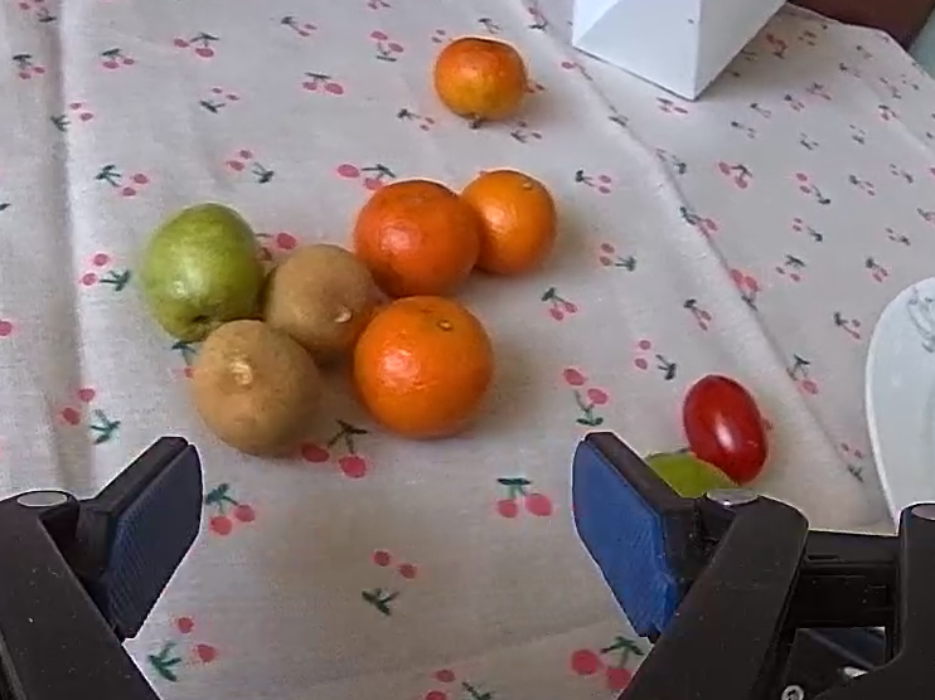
If you moved straight from the lens to each object at the same pace, which trip, to the green fruit @ (202, 267) or the lone orange @ (481, 79), would be quicker? Answer: The green fruit
From the camera's view, which of left or right makes the statement 'the lone orange @ (481, 79) lies to the ___ of the green fruit @ (202, 267)' true? Answer: Right
A robot computes the horizontal offset from the lone orange @ (481, 79) to the green fruit @ (202, 267) in image pixels, with x increasing rightward. Is that offset positive or negative? Answer: Negative
